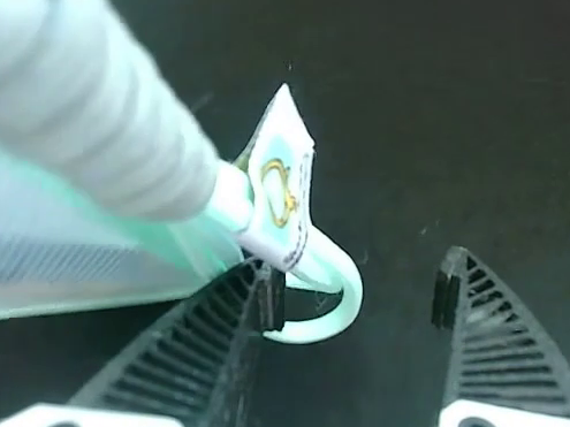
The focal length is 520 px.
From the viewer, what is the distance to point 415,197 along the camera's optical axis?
0.662ft

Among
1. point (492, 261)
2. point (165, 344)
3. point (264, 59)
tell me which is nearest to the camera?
point (165, 344)

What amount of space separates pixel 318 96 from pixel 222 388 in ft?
0.544

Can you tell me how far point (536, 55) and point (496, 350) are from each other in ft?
0.628

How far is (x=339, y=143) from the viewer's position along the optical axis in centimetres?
21.7

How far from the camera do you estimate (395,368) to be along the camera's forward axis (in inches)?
6.71

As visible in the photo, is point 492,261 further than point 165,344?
Yes

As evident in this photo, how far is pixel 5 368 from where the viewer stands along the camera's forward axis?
0.179 metres

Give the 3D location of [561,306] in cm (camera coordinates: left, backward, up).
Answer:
(-9.6, -17.7, -3.2)

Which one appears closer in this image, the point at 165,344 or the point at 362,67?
the point at 165,344

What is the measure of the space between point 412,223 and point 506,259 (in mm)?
36

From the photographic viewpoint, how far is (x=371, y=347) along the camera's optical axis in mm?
174

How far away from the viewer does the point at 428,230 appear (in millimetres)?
194

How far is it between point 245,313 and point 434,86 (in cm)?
16.3

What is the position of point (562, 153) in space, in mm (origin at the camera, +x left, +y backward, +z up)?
(-115, -208, 25)

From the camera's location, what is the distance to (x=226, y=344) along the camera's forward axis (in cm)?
10.0

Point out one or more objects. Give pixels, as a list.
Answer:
- mint ring (321,309)

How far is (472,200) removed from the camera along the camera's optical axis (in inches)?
7.86
